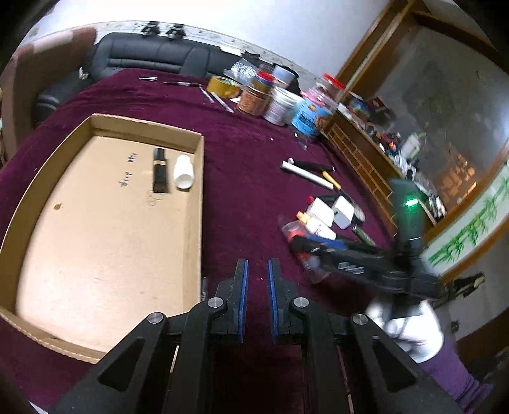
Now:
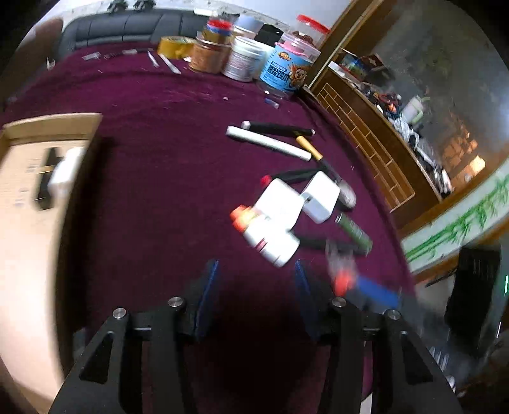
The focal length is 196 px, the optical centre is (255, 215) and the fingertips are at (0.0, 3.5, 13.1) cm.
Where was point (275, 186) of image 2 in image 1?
[318, 202]
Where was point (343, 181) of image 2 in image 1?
[356, 204]
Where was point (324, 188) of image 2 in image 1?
[345, 206]
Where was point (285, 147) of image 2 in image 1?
[317, 179]
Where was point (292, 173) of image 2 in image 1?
[323, 196]
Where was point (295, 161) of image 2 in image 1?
[323, 190]
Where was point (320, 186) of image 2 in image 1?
[343, 205]
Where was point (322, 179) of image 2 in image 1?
[343, 200]
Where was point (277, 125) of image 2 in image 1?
[309, 163]
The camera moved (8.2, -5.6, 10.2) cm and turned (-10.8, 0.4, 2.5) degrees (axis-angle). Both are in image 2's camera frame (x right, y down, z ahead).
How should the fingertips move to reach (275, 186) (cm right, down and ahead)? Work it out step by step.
Match in image 1: (318, 202)
Lens distortion: too large to triangulate
Depth by eye ≈ 21.5 cm
Right of the camera = (x − centre x) × depth / focal length = (275 − 255) × 21.5 / 196 = 2.2 cm
Down from the camera = (y − centre y) × depth / focal length = (186 − 215) × 21.5 / 196 = -3.2 cm
From the fingertips = (right, down, depth) − fingertips = (2.2, -3.2, 21.5) − (0.0, 3.5, 13.1) = (2.2, -6.7, 8.4) cm
Is that point where the fingertips would close? no
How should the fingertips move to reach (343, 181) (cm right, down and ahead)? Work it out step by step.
Match in image 1: (356, 204)
Lens distortion: noticeable, but triangulation still works here
Corrected for the turn = (356, 204) rotated by (10.8, -0.4, -2.5) degrees = (356, 162)
Disparity in y = 162 − 181 = -19 px
Pixels from centre = 162 − 215 = -53 px
Depth = (focal length × move down − pixels from centre × move ahead) / disparity = (196 × (-5.6) − (-53) × 10.2) / (-19) = (-1097.6 − (-540.6)) / (-19) = -557 / (-19) = 29.3 cm
Right of the camera ≈ 14.4 cm
Down from the camera ≈ -5.5 cm
From the fingertips = (right, down, depth) − fingertips = (14.4, -5.5, 29.3) − (0.0, 3.5, 13.1) = (14.4, -9.0, 16.2) cm
Is that point where the fingertips would close? no
